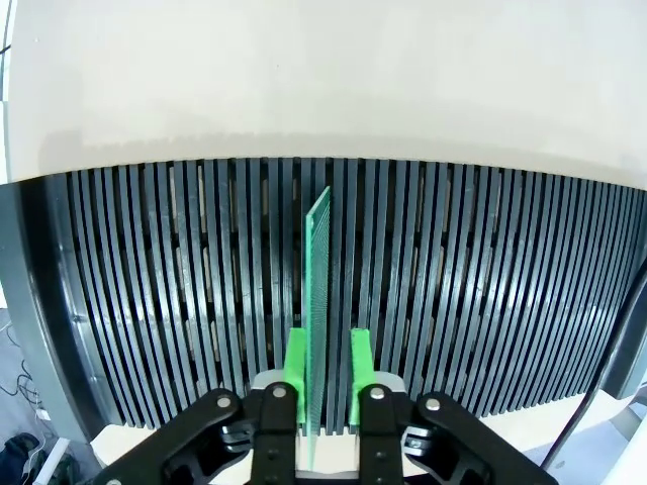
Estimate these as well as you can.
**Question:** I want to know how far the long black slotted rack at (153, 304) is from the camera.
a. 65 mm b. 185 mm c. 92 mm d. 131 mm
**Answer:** b. 185 mm

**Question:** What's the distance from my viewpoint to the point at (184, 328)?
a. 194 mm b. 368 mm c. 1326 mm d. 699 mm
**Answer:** a. 194 mm

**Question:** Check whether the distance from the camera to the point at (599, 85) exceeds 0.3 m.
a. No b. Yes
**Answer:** a. No

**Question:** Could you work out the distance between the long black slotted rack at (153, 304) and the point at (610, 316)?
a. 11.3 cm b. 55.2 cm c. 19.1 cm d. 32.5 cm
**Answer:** d. 32.5 cm

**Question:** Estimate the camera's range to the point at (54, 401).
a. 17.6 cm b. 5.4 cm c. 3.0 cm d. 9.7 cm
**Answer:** a. 17.6 cm

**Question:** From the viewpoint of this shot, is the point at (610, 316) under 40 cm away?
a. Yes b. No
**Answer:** a. Yes

